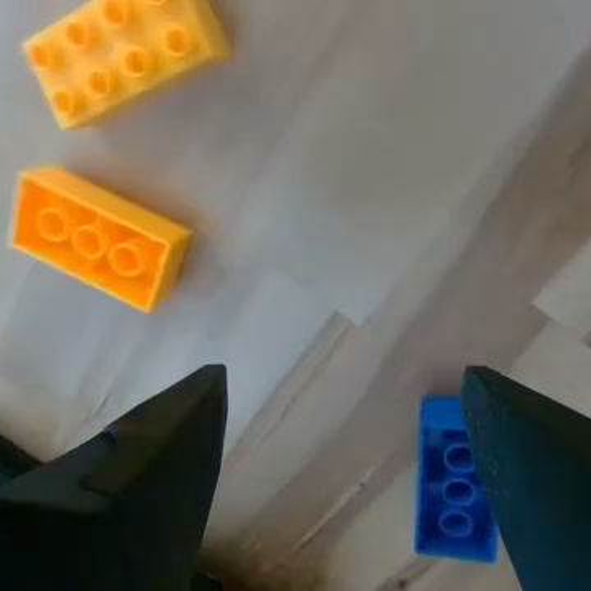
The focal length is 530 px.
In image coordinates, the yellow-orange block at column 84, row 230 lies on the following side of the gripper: left.
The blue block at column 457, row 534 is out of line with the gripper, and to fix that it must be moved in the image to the left.
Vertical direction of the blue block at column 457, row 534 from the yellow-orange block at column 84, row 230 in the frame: down
